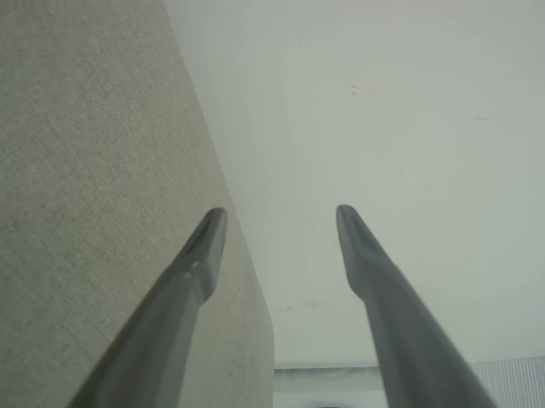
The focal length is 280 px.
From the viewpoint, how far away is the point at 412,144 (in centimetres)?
59.6

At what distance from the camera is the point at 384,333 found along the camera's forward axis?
0.214 feet

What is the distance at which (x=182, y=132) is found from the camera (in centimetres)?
31.7

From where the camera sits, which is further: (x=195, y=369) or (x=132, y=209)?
(x=195, y=369)

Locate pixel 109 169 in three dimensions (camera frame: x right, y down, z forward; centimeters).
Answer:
(-11.3, -2.4, 20.0)

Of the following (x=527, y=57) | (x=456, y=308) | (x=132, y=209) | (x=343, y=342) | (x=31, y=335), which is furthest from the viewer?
(x=343, y=342)

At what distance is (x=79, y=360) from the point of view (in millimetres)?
170

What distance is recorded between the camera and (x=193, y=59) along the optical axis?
52.0cm

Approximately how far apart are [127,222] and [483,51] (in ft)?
2.097

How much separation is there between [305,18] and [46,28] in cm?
42.2

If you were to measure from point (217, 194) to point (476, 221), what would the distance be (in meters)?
0.702

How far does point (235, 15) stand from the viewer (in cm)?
47.3

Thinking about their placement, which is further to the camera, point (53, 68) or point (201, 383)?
point (201, 383)

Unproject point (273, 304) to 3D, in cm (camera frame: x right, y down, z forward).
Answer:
(0.5, 34.7, 97.6)

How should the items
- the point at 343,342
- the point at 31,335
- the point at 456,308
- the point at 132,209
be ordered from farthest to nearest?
the point at 343,342, the point at 456,308, the point at 132,209, the point at 31,335

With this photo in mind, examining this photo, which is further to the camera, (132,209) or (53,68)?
(132,209)

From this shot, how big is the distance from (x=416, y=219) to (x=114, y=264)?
2.357ft

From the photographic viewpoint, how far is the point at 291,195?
0.694 meters

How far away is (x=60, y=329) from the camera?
0.523 ft

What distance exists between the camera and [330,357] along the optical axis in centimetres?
113.7

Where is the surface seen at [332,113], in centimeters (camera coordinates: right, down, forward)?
(12.4, -18.8, 56.3)

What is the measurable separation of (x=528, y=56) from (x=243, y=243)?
0.644 metres
